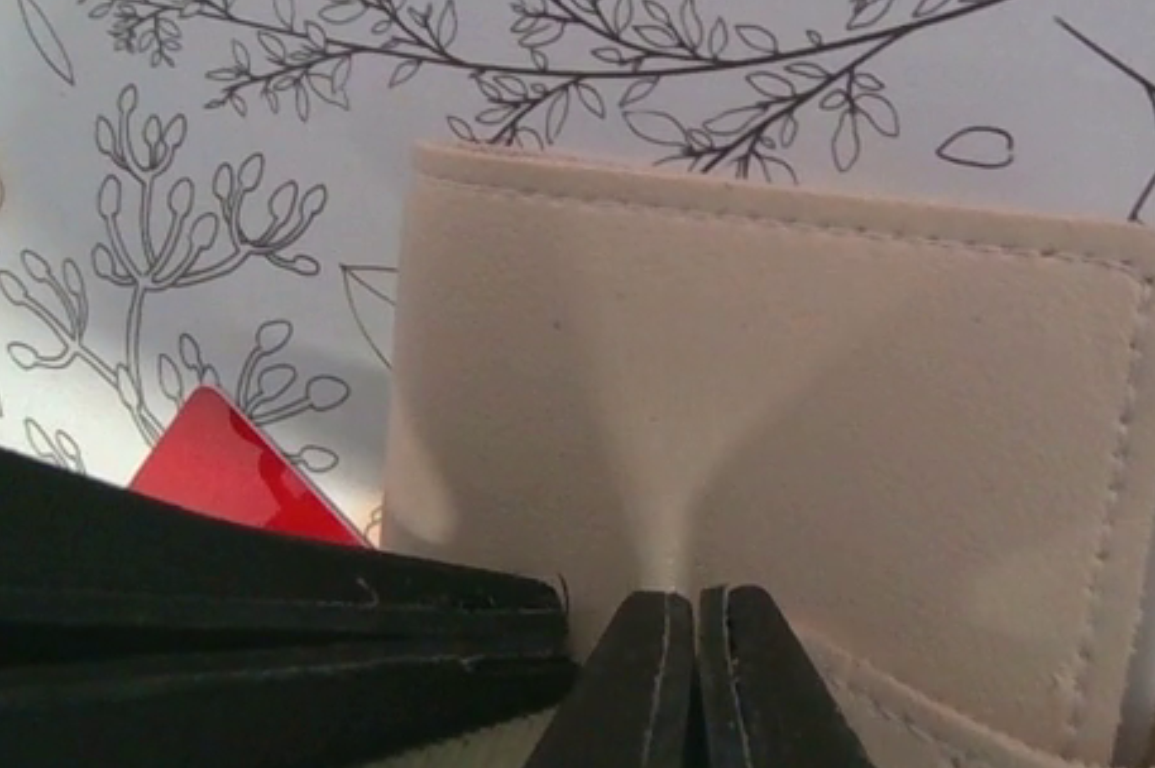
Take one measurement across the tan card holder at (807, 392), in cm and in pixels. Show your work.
Actual size ≈ 7.4 cm
Opposite edges: (388, 464), (1151, 554)
Size in pixels = √((1151 − 388)² + (554 − 464)²) = 768 px
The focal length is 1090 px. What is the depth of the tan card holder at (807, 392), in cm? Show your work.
Depth = focal length × actual size ÷ size in pixels = 1090 × 7.4 ÷ 768 = 10.5 cm
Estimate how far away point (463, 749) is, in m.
0.087
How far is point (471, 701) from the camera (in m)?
0.088
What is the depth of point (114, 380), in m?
0.139
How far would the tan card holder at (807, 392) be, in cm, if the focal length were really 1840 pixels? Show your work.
Depth = focal length × actual size ÷ size in pixels = 1840 × 7.4 ÷ 768 = 17.7 cm
